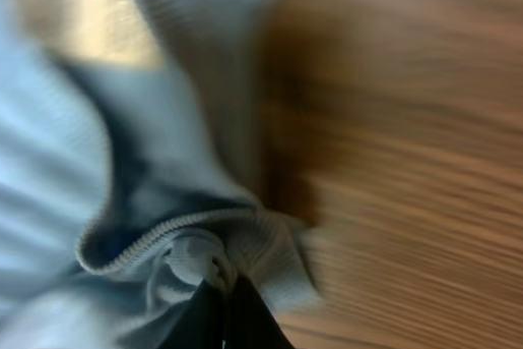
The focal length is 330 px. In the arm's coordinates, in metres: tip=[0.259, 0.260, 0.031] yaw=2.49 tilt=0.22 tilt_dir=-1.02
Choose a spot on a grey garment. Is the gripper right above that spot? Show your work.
Grey garment: pixel (60, 154)
Going straight down, the gripper lands at: (239, 247)
Offset right in the image ≈ -0.066 m
Offset up in the image ≈ 0.030 m
Image right, in the arm's axes = (cos(yaw), sin(yaw)) = (cos(2.49), sin(2.49)) = (-0.795, 0.606)
Image up, in the arm's axes = (-sin(yaw), cos(yaw)) = (-0.606, -0.795)
Move = offset right × image right + offset up × image up = -0.066 × (-0.795, 0.606) + 0.030 × (-0.606, -0.795) = (0.034, -0.064) m
New position = tip + move = (0.259, 0.260) + (0.034, -0.064) = (0.293, 0.196) m
Length of the move = √(0.034² + (-0.064)²) = 0.072 m
Lined up (within 0.02 m)? 0.072 ≥ 0.02, so no
